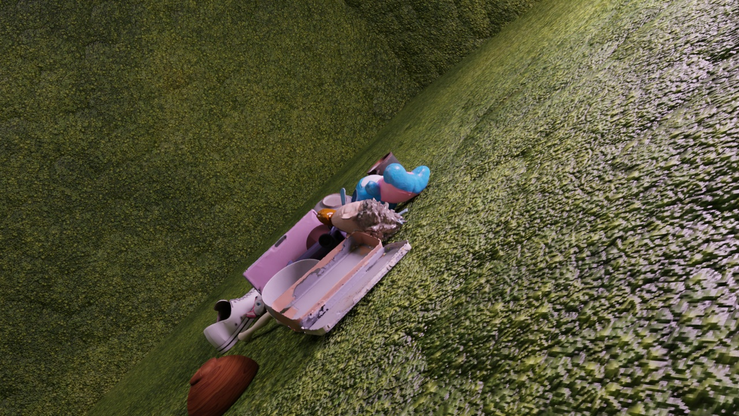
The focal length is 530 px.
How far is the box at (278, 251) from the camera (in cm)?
126.1
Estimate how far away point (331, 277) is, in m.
0.835
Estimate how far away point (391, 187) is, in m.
1.124
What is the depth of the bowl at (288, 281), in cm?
96.9
